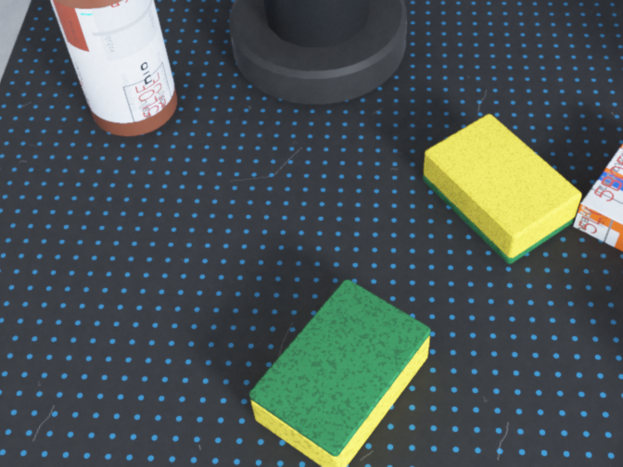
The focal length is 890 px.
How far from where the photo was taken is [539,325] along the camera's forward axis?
0.563 meters

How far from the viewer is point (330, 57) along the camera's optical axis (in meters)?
0.666

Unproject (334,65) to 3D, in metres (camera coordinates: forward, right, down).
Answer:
(0.661, 0.017, -0.125)

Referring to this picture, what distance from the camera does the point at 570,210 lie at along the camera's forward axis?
590 millimetres

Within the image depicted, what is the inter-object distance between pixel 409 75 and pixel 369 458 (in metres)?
0.317

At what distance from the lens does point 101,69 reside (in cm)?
62.1

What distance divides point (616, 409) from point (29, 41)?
0.540m

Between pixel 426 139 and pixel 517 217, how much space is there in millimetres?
115

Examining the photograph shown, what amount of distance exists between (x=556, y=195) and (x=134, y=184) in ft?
0.976

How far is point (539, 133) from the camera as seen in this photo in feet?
2.158

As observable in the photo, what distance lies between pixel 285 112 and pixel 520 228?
21.2cm

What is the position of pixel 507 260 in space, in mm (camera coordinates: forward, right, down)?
(589, 131, 18)

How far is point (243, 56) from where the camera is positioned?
0.682m

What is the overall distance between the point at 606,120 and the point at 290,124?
0.780 ft

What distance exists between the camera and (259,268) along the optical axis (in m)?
0.600

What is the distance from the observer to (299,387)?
508 mm

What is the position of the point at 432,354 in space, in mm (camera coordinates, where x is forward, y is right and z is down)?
(555, 76, 76)

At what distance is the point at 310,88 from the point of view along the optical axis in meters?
0.667
